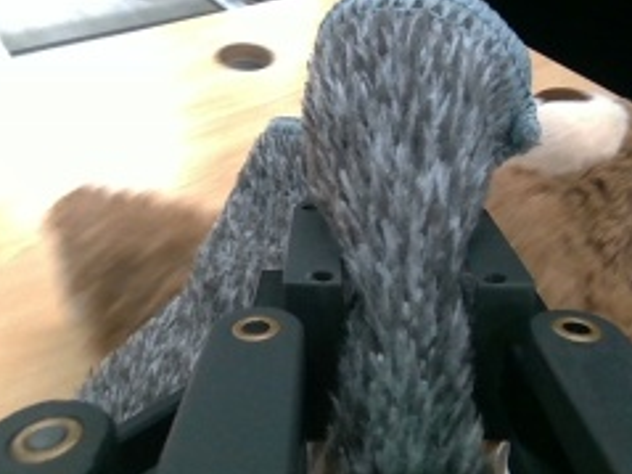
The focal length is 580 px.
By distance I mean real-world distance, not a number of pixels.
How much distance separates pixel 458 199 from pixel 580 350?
0.103 ft

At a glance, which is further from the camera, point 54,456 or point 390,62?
point 390,62

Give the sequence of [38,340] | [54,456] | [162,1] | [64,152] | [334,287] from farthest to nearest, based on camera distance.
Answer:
[162,1] > [64,152] > [38,340] > [334,287] > [54,456]

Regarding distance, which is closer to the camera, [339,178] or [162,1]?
[339,178]

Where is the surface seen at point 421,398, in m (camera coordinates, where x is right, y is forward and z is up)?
(0.015, 0.078, -0.022)

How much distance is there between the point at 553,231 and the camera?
0.783 feet

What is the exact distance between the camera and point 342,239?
3.66 inches

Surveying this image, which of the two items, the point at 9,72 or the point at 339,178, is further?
the point at 9,72

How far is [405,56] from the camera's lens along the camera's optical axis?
0.096 m

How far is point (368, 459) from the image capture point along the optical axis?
0.078 metres

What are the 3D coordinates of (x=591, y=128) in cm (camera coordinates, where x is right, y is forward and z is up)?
(12.3, 25.0, 4.8)

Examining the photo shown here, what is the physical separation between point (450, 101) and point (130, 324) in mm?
170

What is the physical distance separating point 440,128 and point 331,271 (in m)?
0.030

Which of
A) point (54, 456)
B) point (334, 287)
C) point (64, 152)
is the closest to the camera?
point (54, 456)

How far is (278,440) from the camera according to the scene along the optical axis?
0.056 m

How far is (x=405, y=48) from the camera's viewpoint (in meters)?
0.096

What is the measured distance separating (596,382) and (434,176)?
1.59 inches

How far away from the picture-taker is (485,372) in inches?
3.25

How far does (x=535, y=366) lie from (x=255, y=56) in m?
0.474

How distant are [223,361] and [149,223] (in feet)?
0.563

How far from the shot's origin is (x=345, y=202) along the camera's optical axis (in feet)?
0.308

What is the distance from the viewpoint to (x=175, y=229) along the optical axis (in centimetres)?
23.1

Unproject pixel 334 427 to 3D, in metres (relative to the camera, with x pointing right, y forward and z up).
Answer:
(0.003, 0.082, -0.028)
